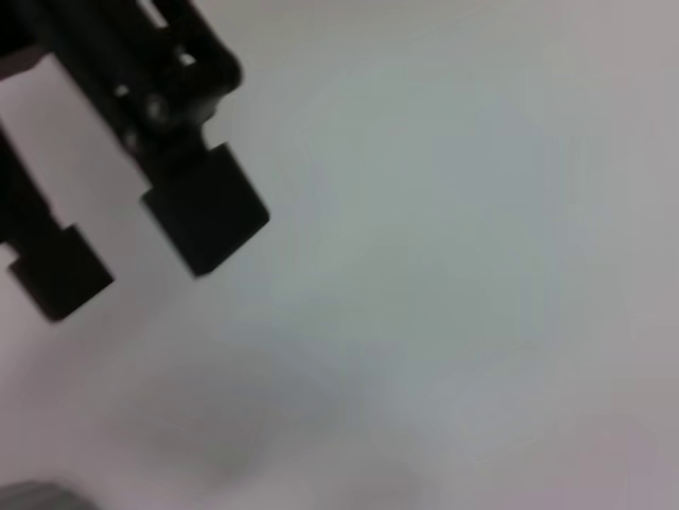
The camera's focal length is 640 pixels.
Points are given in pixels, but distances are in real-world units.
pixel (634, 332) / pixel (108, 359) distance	8.2 in
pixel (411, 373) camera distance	9.8 in
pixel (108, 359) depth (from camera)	11.0 in
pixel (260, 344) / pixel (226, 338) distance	0.6 in
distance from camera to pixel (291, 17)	10.7 in
